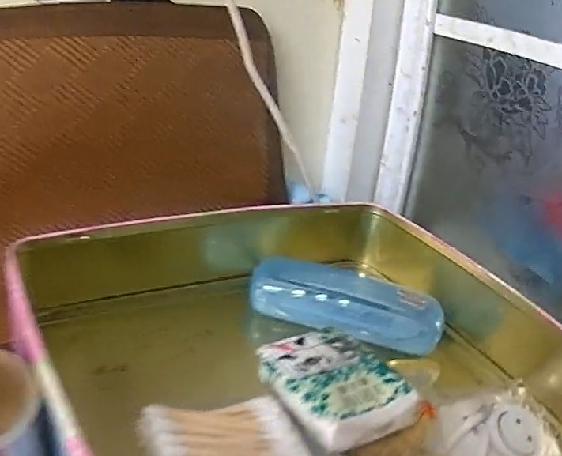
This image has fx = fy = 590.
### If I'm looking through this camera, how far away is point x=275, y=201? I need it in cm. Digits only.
61.9

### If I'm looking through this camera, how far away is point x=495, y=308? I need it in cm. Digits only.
39.9

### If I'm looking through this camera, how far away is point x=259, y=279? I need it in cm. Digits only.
42.3

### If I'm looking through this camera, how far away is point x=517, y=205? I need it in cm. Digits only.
55.8

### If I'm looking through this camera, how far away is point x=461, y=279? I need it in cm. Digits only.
42.6

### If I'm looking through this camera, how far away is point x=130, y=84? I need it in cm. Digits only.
48.1

